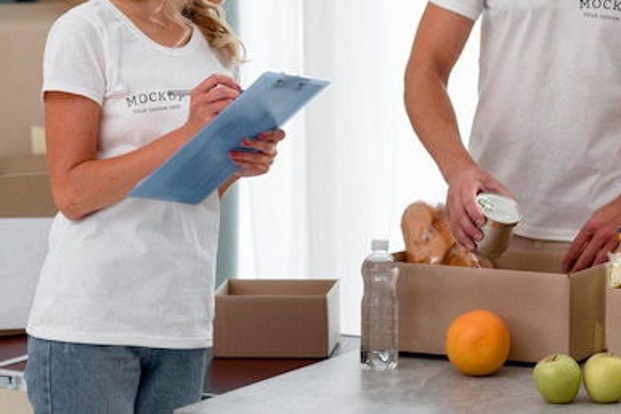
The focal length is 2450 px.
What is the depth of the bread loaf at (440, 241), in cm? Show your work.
Edges: (405, 256), (491, 262)
True size ≈ 16.1 cm
Size in pixels = √((491 − 405)² + (262 − 256)²) = 86 px
Depth = focal length × true size ÷ size in pixels = 2450 × 16.1 ÷ 86 = 458.7 cm
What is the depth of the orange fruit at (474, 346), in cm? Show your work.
Edges: (477, 309), (477, 376)
True size ≈ 11.9 cm
Size in pixels = 376 − 309 = 67 px
Depth = focal length × true size ÷ size in pixels = 2450 × 11.9 ÷ 67 = 435.1 cm
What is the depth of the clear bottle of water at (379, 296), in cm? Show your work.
Edges: (379, 238), (379, 369)
True size ≈ 23.6 cm
Size in pixels = 369 − 238 = 131 px
Depth = focal length × true size ÷ size in pixels = 2450 × 23.6 ÷ 131 = 441.4 cm
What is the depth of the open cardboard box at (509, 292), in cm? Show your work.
Edges: (398, 306), (605, 306)
True size ≈ 37.3 cm
Size in pixels = 605 − 398 = 207 px
Depth = focal length × true size ÷ size in pixels = 2450 × 37.3 ÷ 207 = 441.5 cm
